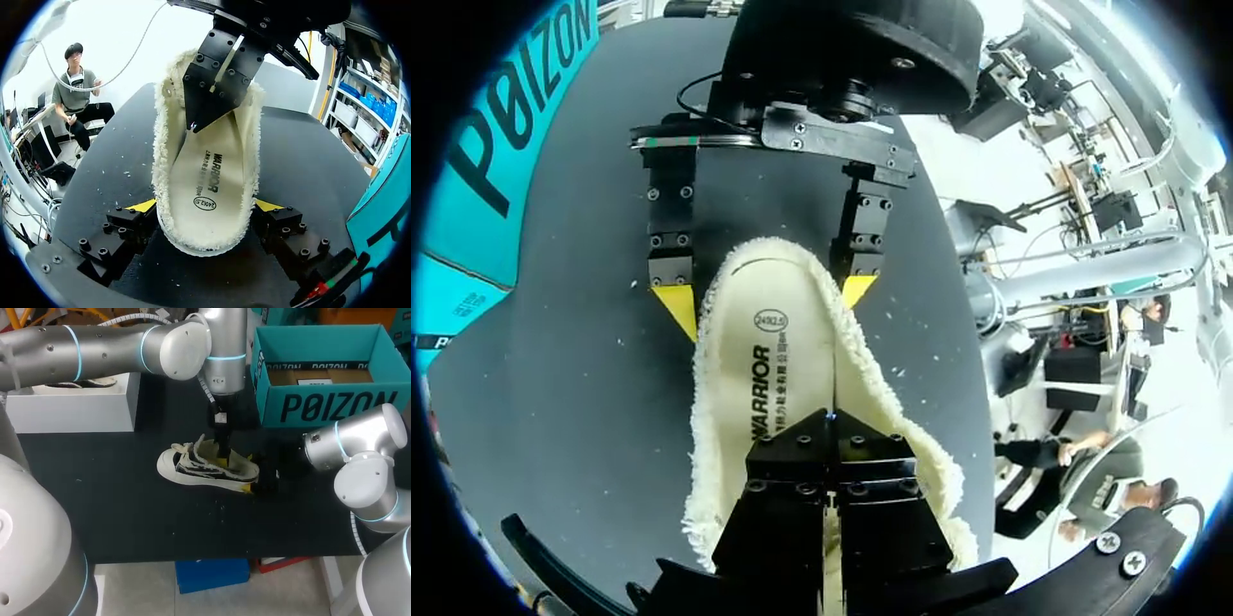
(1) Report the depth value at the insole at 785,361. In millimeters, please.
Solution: ~135 mm
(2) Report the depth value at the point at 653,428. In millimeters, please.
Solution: ~128 mm
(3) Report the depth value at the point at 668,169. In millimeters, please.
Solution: ~82 mm
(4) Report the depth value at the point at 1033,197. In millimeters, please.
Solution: ~1999 mm
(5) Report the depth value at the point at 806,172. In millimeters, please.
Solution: ~189 mm
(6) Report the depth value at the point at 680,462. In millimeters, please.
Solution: ~131 mm
